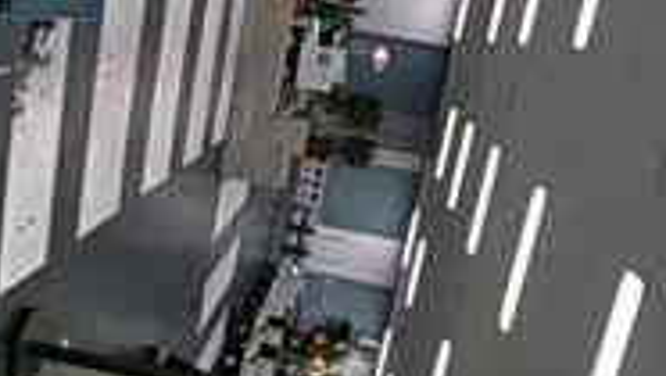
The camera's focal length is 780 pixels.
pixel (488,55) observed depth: 10861 mm
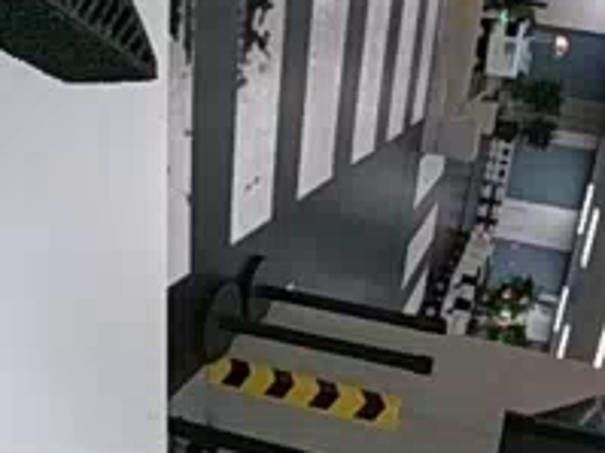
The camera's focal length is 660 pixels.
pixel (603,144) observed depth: 13206 mm
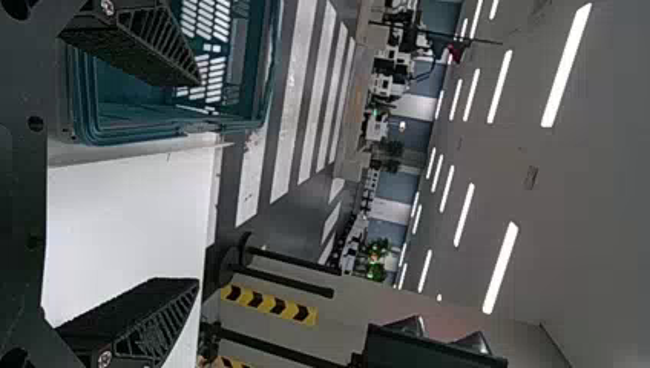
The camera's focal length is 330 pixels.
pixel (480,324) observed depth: 2797 mm
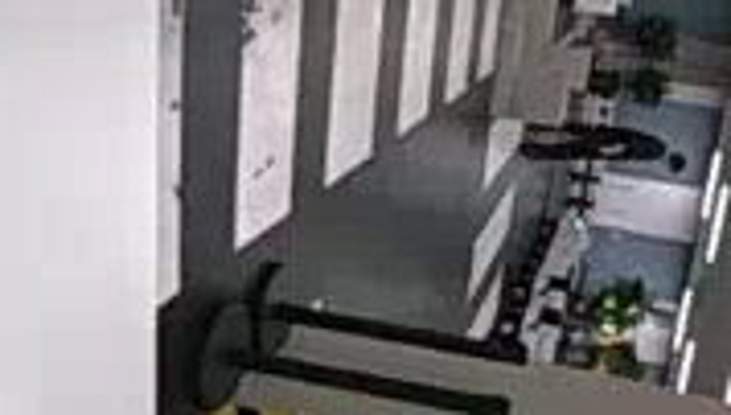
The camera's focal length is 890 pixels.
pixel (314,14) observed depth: 3013 mm
